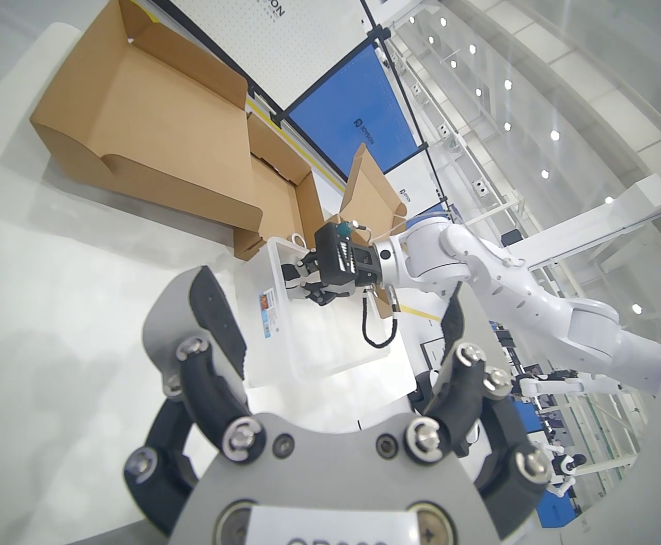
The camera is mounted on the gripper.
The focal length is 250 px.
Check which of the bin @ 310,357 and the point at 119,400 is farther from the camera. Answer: the bin @ 310,357
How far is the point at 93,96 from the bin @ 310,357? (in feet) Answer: approx. 1.6 feet
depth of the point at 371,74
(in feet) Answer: approx. 7.0 feet
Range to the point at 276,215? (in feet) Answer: approx. 1.9 feet
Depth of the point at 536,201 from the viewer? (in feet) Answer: approx. 15.8 feet
